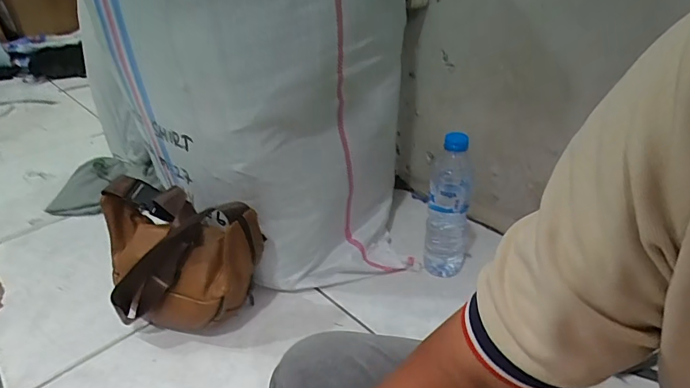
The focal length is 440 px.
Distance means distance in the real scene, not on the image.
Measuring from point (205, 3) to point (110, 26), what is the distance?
210mm

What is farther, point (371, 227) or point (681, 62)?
point (371, 227)

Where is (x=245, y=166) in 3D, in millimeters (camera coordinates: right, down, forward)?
(-130, -36, 572)

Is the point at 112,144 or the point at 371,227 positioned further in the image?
the point at 112,144

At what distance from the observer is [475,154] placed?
765mm

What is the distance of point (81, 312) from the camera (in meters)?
0.666

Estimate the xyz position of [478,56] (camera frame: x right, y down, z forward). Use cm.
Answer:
(22.5, -23.1, 73.5)

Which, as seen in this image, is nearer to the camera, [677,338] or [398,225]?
[677,338]

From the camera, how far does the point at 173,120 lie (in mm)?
589

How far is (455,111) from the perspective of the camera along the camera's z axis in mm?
829

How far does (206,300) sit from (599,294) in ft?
1.595

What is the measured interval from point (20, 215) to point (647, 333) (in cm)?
106.0

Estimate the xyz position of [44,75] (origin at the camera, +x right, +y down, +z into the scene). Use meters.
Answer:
(-1.211, -0.476, 1.759)

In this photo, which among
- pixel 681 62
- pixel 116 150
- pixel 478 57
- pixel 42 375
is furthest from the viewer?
pixel 116 150

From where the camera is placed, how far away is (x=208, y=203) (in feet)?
2.207

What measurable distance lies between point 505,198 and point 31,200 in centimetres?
97.3

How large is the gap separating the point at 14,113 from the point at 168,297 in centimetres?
140.0

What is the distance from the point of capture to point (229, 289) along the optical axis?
0.571m

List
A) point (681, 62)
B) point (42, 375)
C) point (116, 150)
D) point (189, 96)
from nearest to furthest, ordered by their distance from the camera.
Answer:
point (681, 62)
point (189, 96)
point (42, 375)
point (116, 150)

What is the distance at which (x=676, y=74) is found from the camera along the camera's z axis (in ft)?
0.585

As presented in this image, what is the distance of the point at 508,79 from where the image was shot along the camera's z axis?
0.657 m

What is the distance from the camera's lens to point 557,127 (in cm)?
62.8

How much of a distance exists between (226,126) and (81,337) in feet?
1.251
